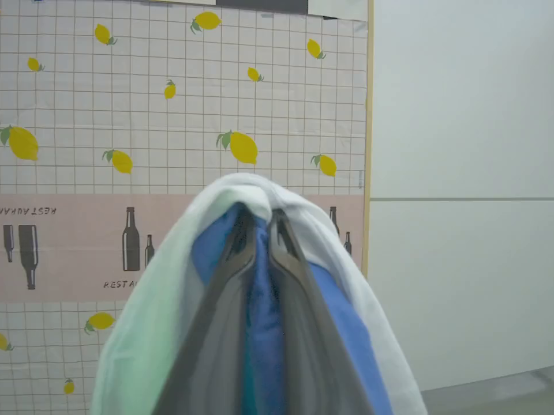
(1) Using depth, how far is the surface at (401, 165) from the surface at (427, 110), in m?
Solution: Approx. 0.196 meters
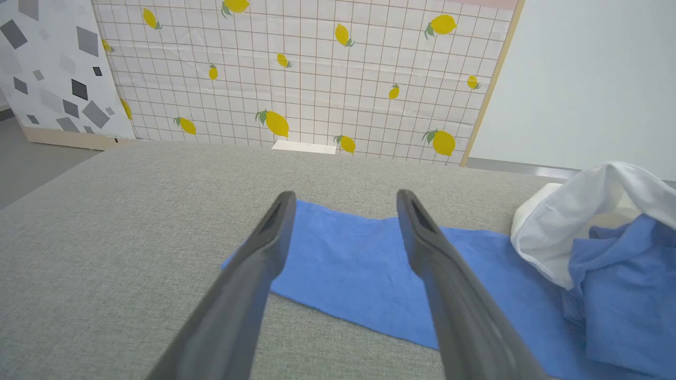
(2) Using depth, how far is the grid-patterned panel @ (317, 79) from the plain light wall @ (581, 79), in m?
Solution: Approx. 0.966 meters
